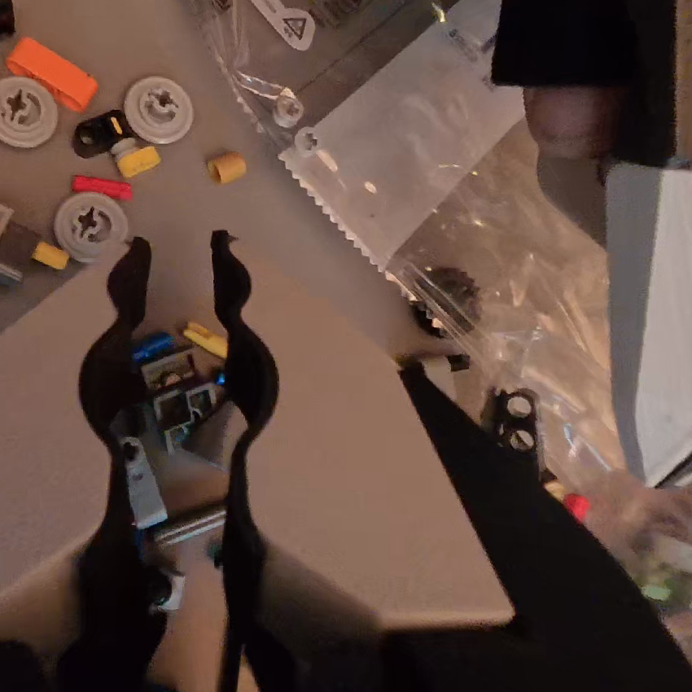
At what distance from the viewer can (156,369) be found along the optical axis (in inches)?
6.56

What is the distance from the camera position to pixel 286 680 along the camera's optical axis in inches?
6.89

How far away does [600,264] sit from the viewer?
0.23 m

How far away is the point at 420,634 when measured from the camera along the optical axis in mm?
68

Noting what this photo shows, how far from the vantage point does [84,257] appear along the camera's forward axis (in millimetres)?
157

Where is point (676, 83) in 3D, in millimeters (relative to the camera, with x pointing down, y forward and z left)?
(-37, 104, -43)

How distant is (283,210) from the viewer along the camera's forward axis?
0.19m

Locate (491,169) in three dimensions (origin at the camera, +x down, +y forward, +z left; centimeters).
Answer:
(-5.6, 21.9, -4.1)

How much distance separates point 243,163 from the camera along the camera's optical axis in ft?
0.58

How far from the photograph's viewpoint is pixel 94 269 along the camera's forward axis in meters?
0.11

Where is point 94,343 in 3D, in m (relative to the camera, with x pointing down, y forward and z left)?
(0.000, 0.093, 0.038)

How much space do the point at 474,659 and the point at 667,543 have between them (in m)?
0.16

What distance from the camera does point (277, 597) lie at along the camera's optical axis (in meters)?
0.07
